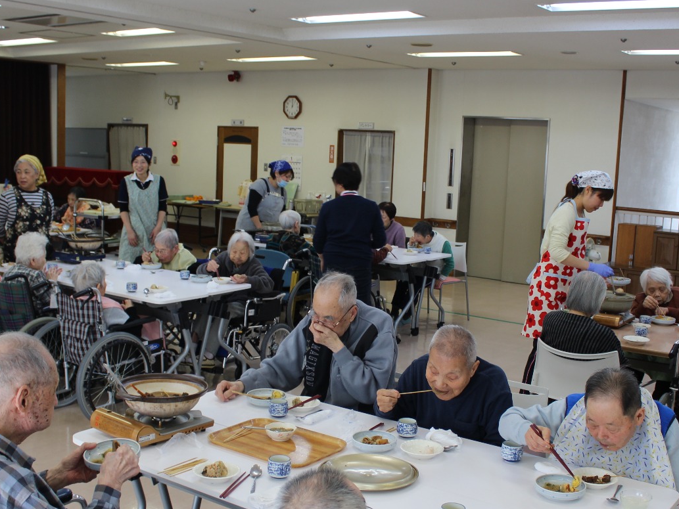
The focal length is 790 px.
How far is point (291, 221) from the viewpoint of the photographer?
299 inches

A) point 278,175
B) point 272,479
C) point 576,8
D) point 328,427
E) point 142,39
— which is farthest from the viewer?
point 142,39

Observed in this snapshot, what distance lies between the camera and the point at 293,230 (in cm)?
766

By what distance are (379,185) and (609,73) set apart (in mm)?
3534

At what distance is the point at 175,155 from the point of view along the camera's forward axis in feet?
45.3

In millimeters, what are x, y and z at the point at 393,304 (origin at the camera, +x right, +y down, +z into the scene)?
(548, 509, 8007)

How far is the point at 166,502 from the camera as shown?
9.38ft

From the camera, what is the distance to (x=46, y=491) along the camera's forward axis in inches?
79.9

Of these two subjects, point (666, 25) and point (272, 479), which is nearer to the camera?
point (272, 479)

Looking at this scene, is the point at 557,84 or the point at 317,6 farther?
the point at 557,84

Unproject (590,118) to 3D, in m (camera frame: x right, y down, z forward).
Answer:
(3.11, -1.68, 9.78)

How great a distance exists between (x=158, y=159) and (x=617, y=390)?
41.2ft

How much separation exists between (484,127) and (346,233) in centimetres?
555

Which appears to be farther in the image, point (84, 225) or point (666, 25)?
point (84, 225)

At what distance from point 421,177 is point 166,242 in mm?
5633

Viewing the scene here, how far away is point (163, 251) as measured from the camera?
20.2ft

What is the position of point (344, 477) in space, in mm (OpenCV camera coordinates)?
(10, 480, 1687)

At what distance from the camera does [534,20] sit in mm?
6926

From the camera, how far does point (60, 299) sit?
472 cm

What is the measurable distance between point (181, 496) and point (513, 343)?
4190 mm

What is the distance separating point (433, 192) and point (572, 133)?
210 cm

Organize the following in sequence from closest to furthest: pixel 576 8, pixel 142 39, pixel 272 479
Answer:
pixel 272 479
pixel 576 8
pixel 142 39

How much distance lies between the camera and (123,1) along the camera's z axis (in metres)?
7.16
